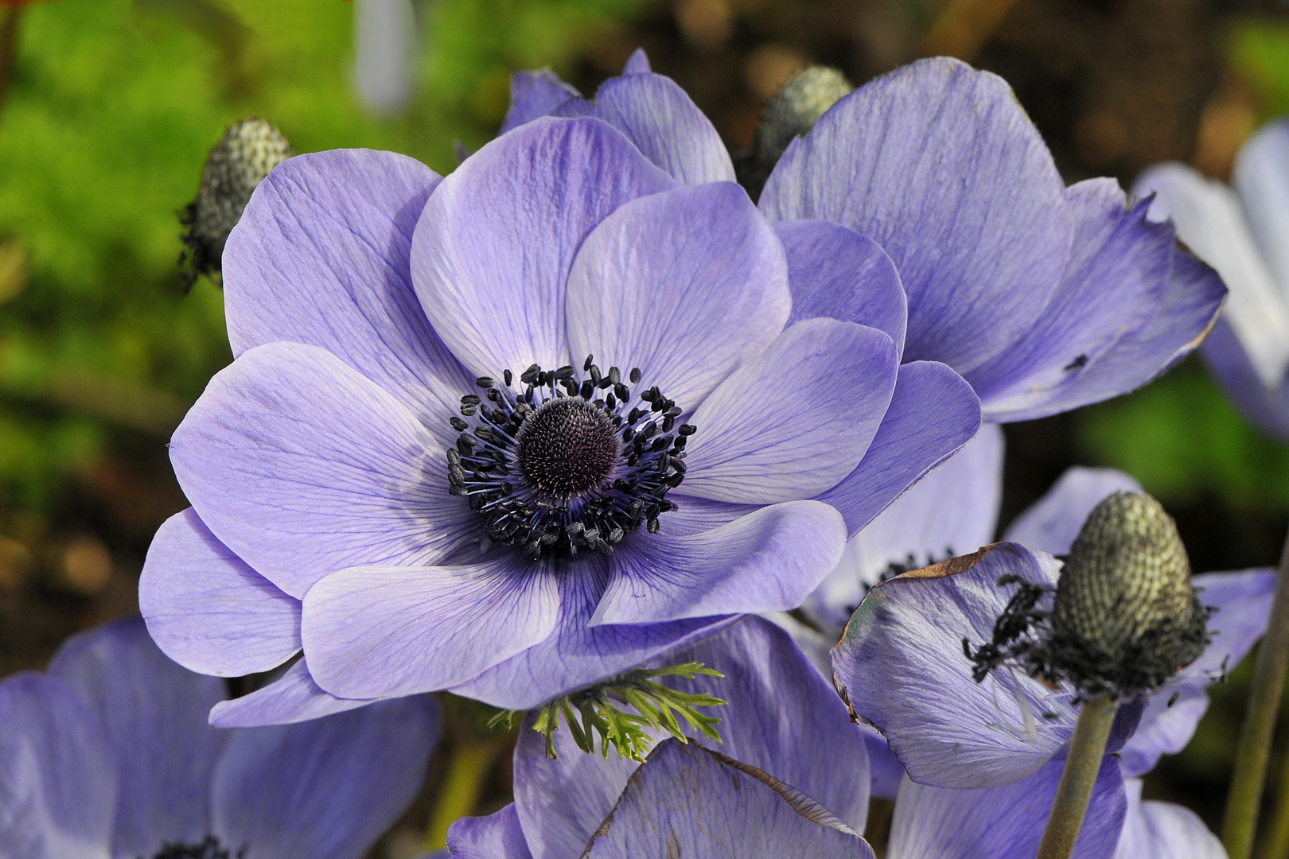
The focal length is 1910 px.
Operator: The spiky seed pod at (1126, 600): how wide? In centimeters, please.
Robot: 1.2 cm
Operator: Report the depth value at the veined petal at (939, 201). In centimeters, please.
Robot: 20.1 cm
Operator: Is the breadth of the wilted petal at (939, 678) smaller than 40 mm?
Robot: yes
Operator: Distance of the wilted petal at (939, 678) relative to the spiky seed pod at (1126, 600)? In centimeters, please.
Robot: 2.9 cm
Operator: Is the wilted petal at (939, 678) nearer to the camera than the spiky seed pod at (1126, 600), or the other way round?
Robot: the spiky seed pod
